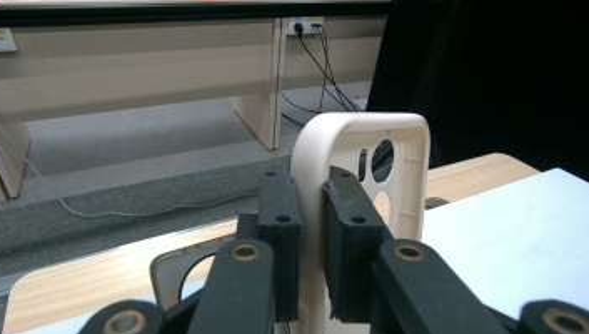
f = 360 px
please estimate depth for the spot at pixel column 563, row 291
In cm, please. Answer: Around 40.3 cm
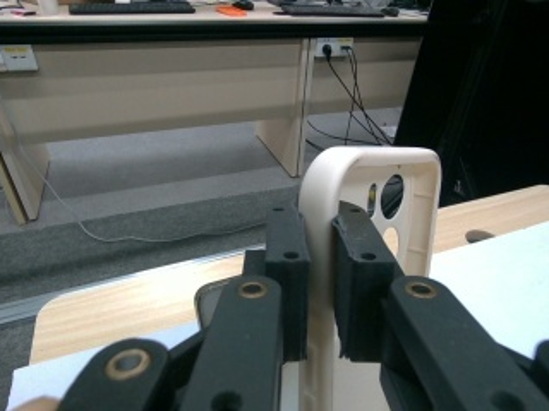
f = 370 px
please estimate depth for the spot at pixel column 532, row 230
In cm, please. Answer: Around 49.7 cm
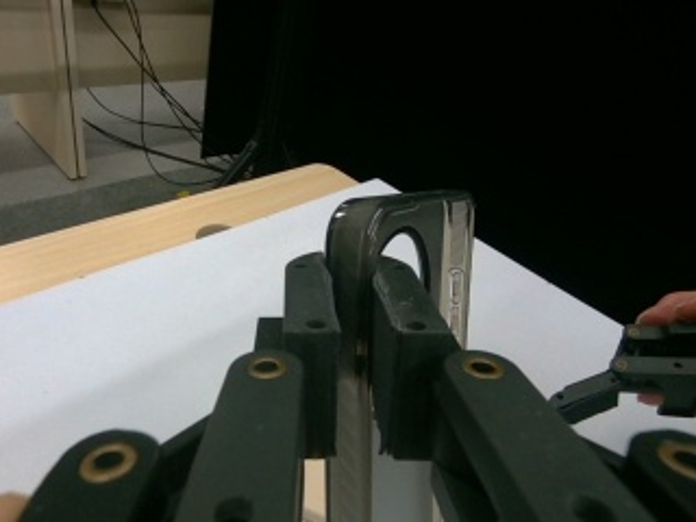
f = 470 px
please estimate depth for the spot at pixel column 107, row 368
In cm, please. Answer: Around 31.1 cm
